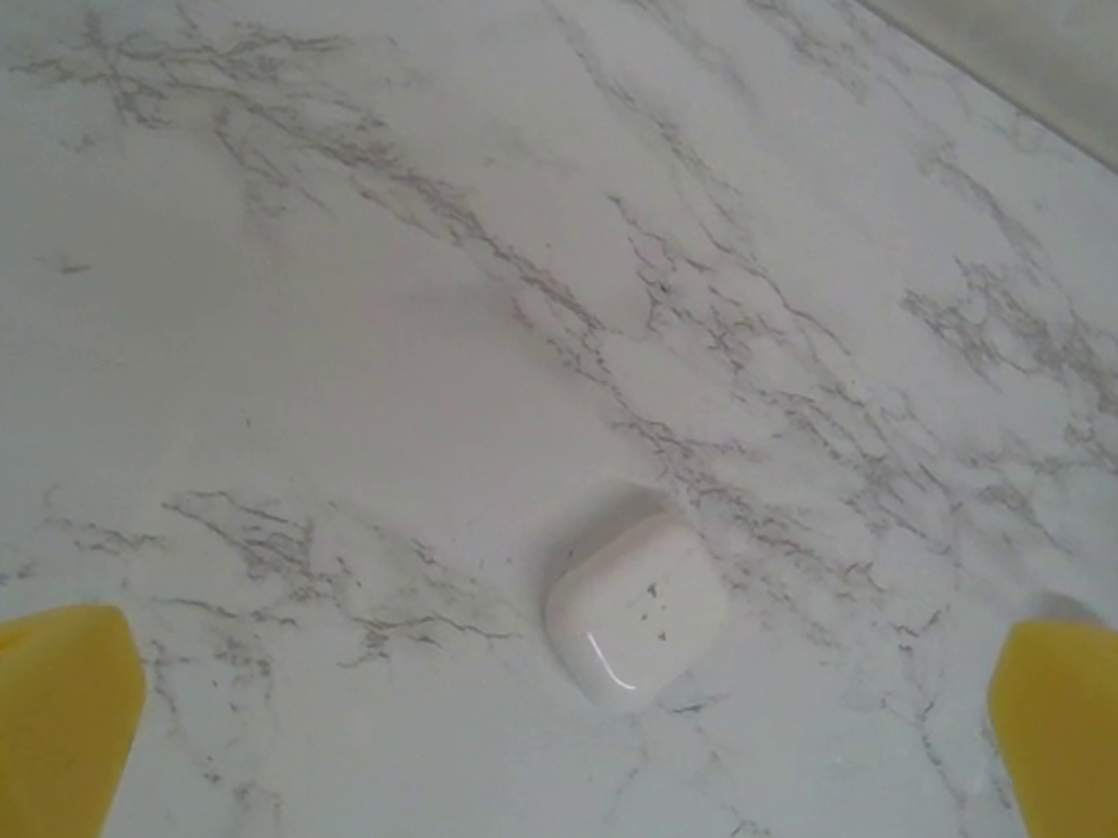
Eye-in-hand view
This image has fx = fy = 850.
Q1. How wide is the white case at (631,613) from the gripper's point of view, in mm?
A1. 55

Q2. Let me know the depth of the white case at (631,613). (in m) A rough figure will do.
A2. 0.24

